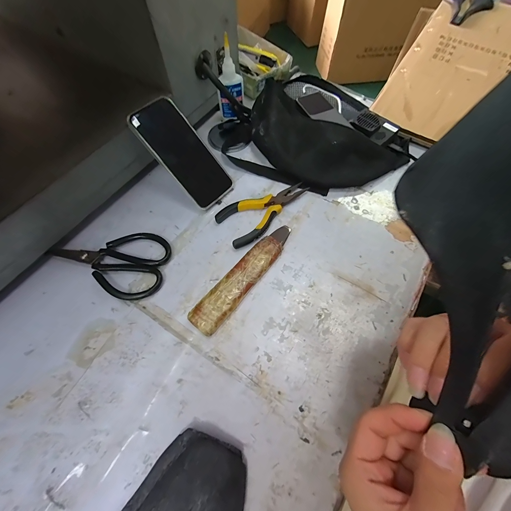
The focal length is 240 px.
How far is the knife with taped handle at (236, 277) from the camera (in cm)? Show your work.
Edge pixels: (288, 226), (196, 328)
True size parallel to the image plane ≈ 19.0 cm
Size in pixels = √((288 - 196)² + (328 - 226)²) = 137 px
Depth = focal length × true size / size in pixels = 240 × 19.0 / 137 = 33.3 cm
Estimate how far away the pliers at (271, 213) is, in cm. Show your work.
Edge pixels: (215, 220), (308, 188)
True size parallel to the image plane ≈ 15.6 cm
Size in pixels = √((308 - 215)² + (220 - 188)²) = 98 px
Depth = focal length × true size / size in pixels = 240 × 15.6 / 98 = 38.2 cm
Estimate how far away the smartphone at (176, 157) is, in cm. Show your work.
Edge pixels: (143, 106), (219, 200)
True size parallel to the image plane ≈ 18.6 cm
Size in pixels = √((219 - 143)² + (200 - 106)²) = 121 px
Depth = focal length × true size / size in pixels = 240 × 18.6 / 121 = 36.9 cm
